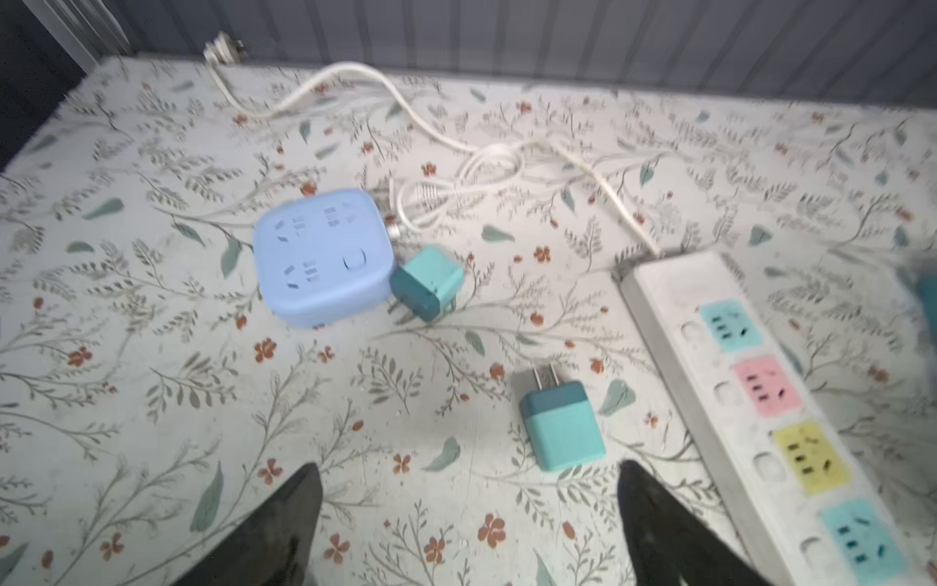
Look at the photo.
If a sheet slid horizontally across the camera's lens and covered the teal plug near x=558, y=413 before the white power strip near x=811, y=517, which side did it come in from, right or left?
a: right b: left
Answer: b
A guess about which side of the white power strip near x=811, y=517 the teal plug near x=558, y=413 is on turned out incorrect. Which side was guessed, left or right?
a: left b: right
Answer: b
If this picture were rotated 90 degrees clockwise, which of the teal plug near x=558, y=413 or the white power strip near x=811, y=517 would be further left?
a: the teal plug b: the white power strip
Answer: b
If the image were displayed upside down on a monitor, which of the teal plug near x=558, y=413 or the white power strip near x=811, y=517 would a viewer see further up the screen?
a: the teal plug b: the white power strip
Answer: b
